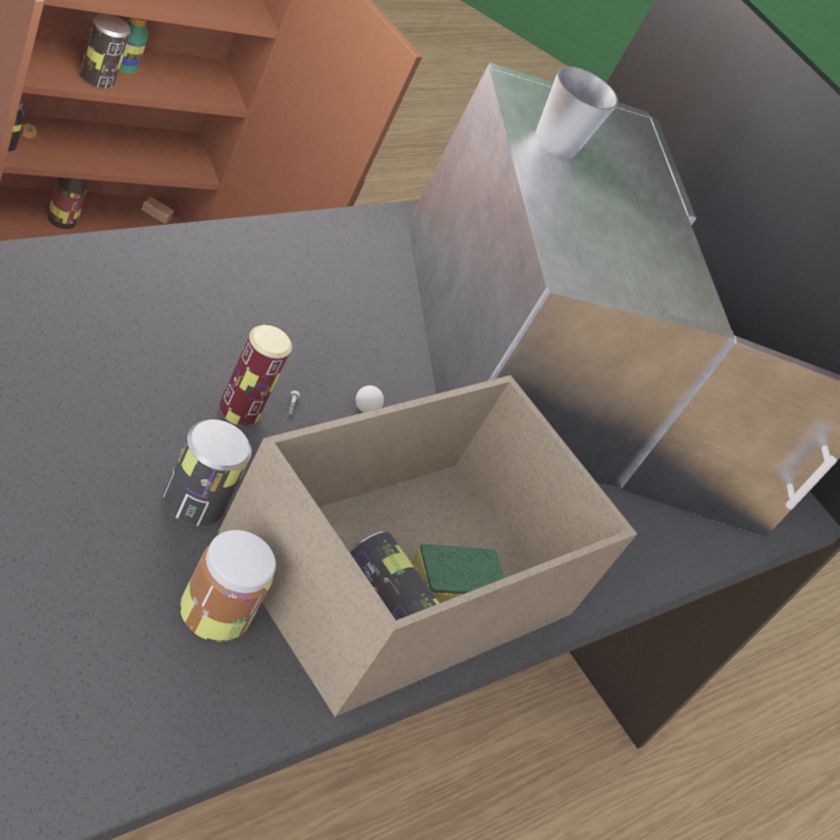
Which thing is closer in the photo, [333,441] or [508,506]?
[333,441]

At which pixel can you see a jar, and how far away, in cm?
(228, 585), 140.4 cm

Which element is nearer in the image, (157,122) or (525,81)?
(525,81)

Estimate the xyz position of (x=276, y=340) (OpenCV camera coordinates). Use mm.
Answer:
(-172, -95, 1631)

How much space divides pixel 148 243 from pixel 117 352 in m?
0.226

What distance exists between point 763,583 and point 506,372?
28.53 inches

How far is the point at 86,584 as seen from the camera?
145.6 cm

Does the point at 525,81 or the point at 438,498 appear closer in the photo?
the point at 438,498

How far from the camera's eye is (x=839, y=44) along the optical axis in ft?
12.690

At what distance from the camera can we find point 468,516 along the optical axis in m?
1.752

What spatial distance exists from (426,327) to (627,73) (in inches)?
23.31

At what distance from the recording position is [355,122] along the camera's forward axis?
2.433m

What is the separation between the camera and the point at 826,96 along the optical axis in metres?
1.949

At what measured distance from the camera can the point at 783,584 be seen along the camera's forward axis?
216.0 cm

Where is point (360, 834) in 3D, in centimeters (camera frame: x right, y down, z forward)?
(-9.3, 65.1, 213.4)

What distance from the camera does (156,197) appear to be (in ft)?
9.705

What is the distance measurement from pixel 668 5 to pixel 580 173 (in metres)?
0.461

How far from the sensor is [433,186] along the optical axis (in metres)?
2.061
